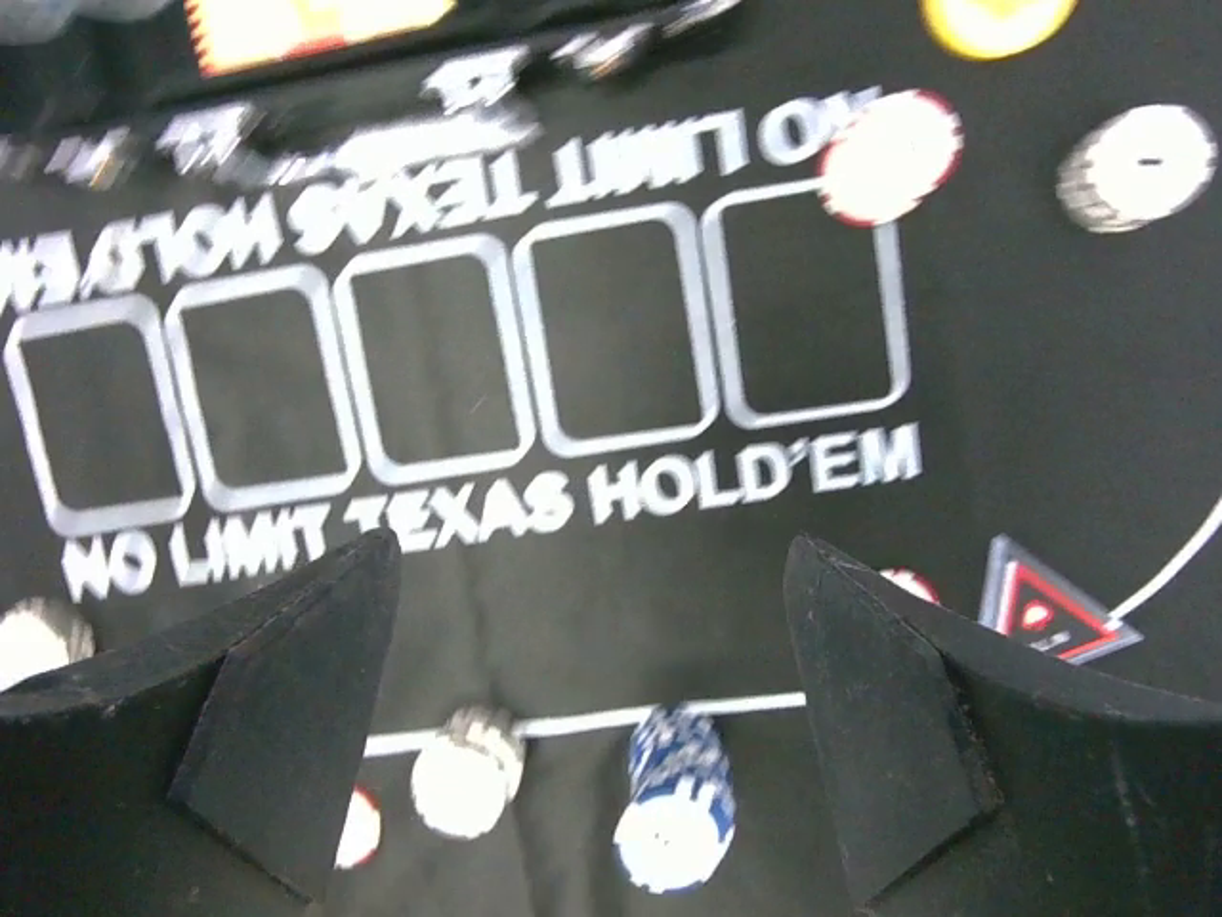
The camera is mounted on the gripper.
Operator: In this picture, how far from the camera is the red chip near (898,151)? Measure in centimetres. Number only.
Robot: 28.8
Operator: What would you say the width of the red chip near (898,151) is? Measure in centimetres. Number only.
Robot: 4.2
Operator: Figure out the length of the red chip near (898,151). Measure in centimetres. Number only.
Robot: 6.0
